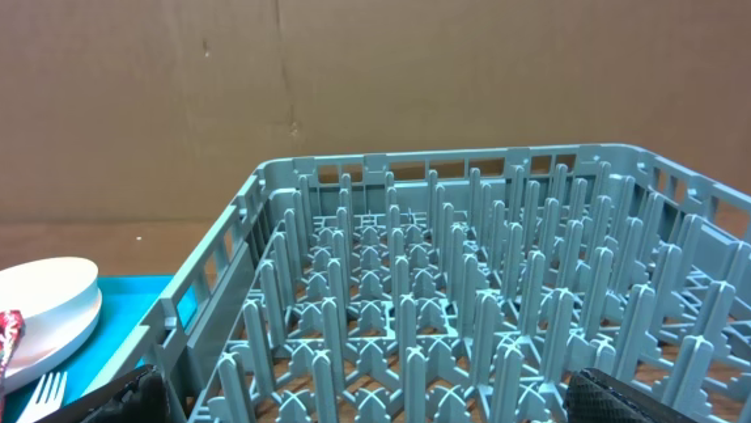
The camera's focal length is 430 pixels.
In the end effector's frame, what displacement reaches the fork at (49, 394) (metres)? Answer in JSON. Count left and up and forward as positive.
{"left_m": 0.249, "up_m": -0.179, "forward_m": 0.172}
